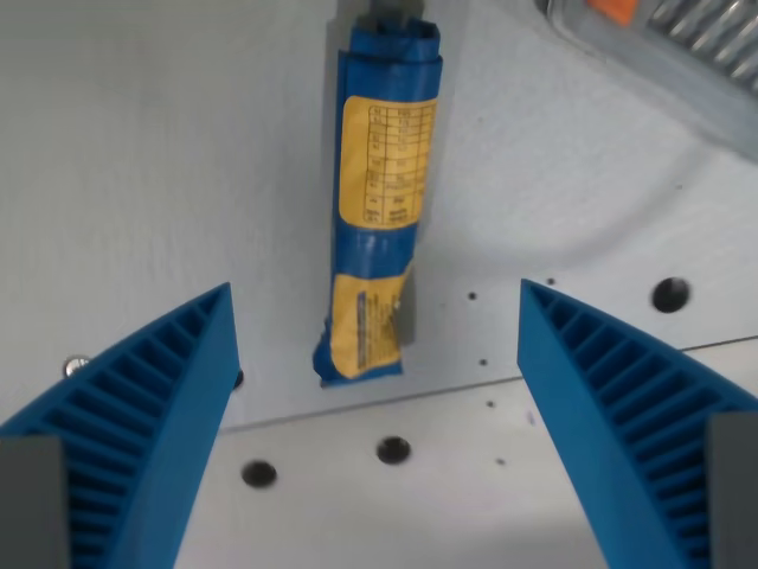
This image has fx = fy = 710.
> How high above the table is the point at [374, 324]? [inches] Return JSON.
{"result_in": 1.3}
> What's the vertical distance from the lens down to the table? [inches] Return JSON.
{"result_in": 11.4}
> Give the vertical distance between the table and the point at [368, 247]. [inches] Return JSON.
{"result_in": 1.3}
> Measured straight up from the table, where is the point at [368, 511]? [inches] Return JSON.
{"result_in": 0.0}
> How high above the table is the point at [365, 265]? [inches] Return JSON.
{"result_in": 1.3}
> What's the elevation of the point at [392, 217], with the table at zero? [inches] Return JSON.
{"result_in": 1.3}
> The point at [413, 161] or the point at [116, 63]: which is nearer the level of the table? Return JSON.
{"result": "point at [116, 63]"}
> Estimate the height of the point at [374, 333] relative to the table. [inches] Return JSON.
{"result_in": 1.3}
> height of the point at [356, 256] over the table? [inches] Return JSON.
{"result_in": 1.3}
